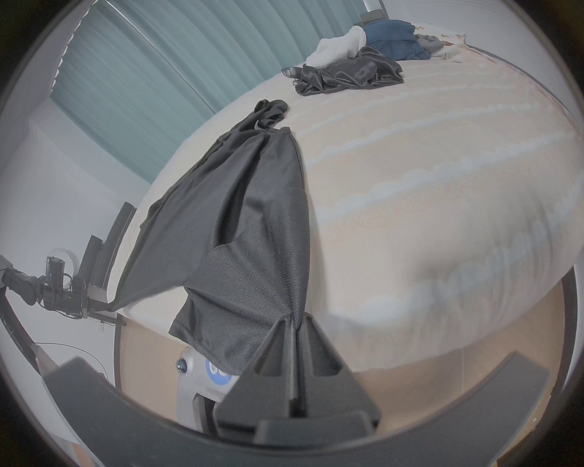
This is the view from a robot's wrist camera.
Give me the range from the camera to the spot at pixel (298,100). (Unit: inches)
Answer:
11.1 in
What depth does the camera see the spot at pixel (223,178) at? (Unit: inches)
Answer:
8.4 in
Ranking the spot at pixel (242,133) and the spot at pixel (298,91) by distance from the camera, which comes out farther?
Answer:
The spot at pixel (298,91)
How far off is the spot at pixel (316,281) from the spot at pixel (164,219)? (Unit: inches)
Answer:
13.4 in
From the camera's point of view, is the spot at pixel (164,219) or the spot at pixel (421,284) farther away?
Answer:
The spot at pixel (164,219)
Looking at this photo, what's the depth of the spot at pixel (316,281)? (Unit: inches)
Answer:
3.9 in
